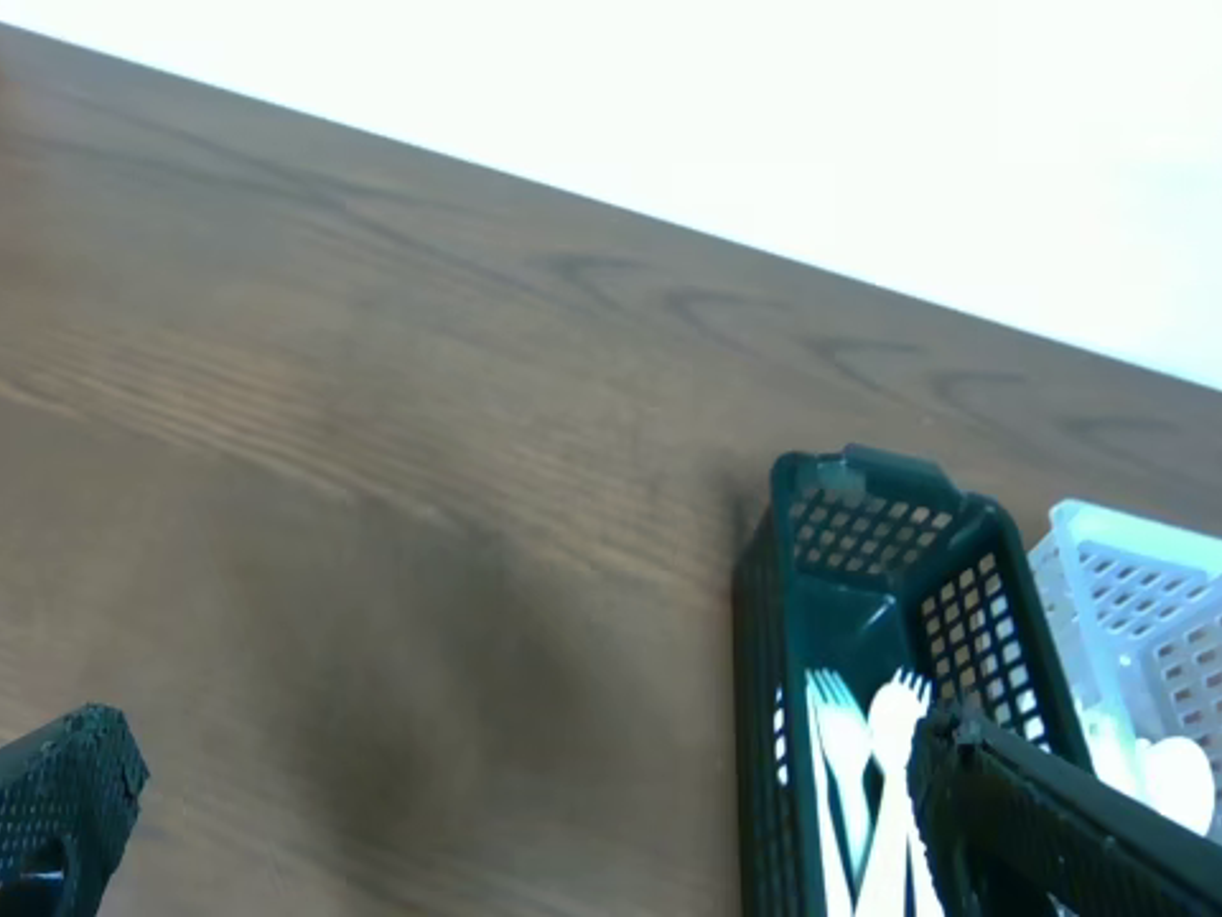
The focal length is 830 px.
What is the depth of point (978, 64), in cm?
52.9
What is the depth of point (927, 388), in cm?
59.7
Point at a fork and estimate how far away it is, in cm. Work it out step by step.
Position in the image: (846, 734)
Opposite edges: (832, 672), (867, 839)
Apparent span = √((867 − 832)² + (839 − 672)²) = 171 px
Actual span ≈ 8.0 cm
Distance from the camera = focal length × actual span / apparent span = 830 × 8.0 / 171 = 38.8 cm
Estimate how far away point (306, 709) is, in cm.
37.1
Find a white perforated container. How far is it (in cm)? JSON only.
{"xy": [1179, 610], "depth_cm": 44.9}
